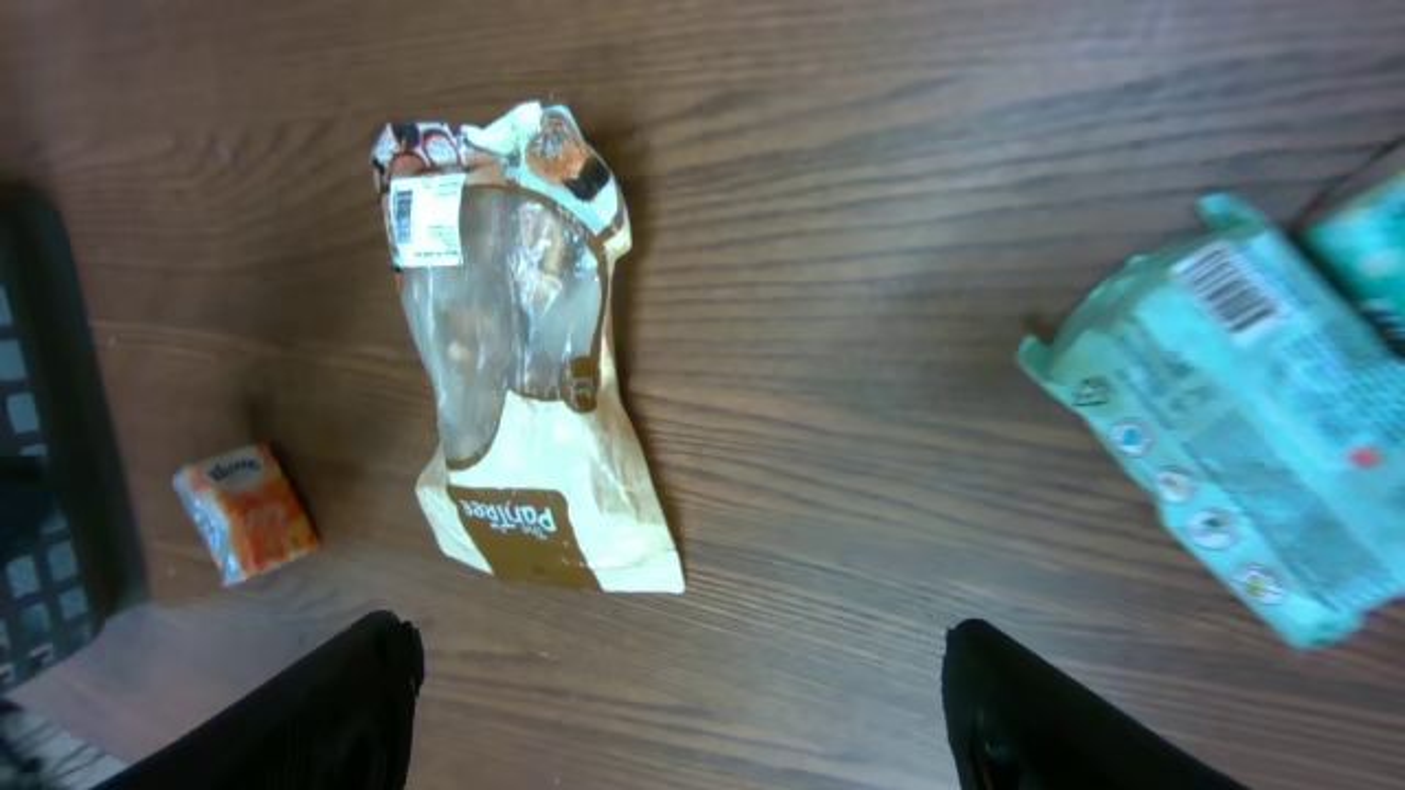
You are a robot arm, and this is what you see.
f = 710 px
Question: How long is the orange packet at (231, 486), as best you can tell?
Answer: 0.073 metres

